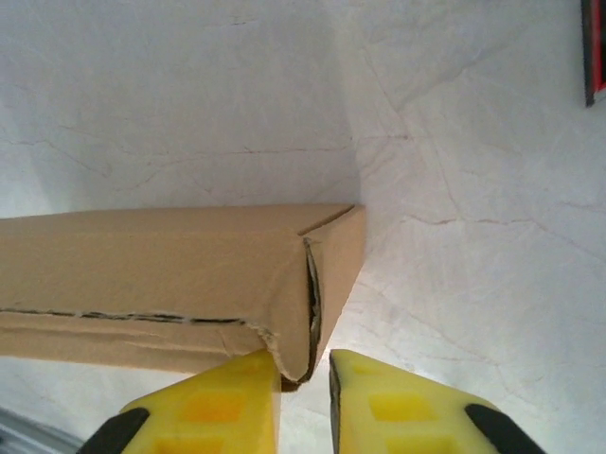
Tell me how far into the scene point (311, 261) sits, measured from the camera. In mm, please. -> That's 98 mm.
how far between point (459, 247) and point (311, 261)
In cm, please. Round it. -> 15 cm or so.
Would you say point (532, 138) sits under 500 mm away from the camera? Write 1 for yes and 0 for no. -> 1
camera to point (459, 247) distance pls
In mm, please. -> Somewhere near 214 mm.
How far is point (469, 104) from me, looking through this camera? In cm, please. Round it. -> Close to 20 cm.
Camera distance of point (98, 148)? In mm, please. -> Looks like 268 mm.
